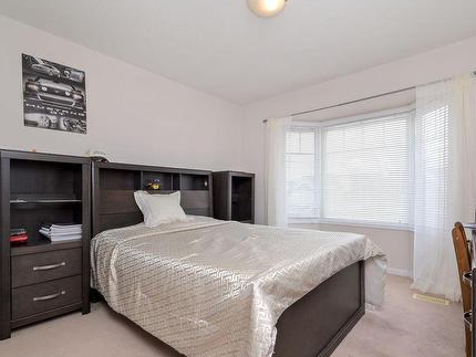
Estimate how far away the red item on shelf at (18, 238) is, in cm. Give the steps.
Opposite edges: (9, 239), (28, 237)
Real span ≈ 14.4 cm
Span in the image = √((28 - 9)² + (239 - 237)²) = 19 px
Focal length ≈ 250 px
Depth = focal length · real span / span in the image = 250 · 14.4 / 19 = 189.5 cm
